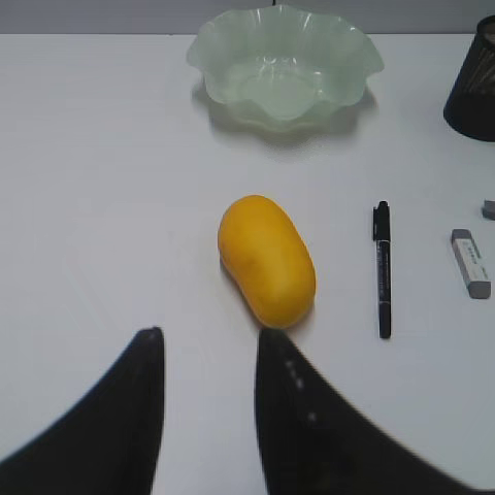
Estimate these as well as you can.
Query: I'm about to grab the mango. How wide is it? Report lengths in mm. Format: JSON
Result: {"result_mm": 60}
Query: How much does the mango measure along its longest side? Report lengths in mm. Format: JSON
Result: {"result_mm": 108}
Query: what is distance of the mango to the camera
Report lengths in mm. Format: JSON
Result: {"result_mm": 378}
